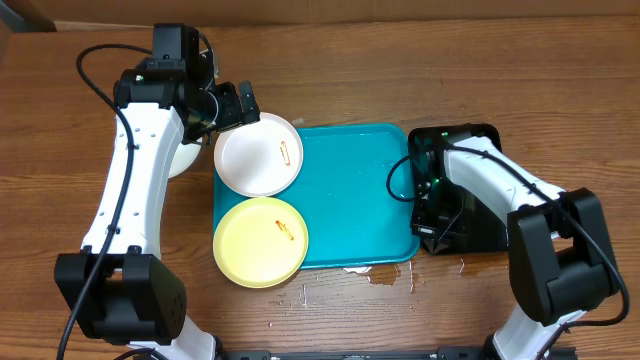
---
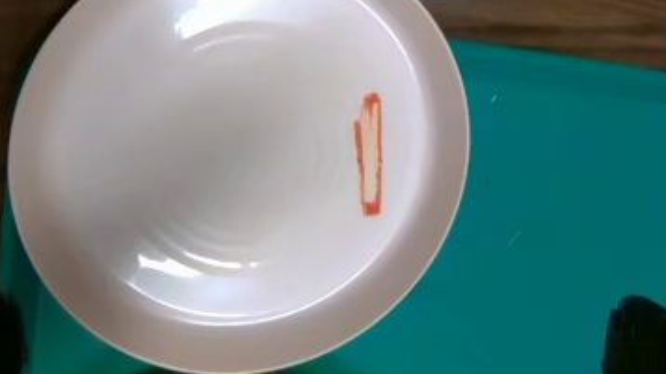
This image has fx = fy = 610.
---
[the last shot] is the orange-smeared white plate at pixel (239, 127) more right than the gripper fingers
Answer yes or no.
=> no
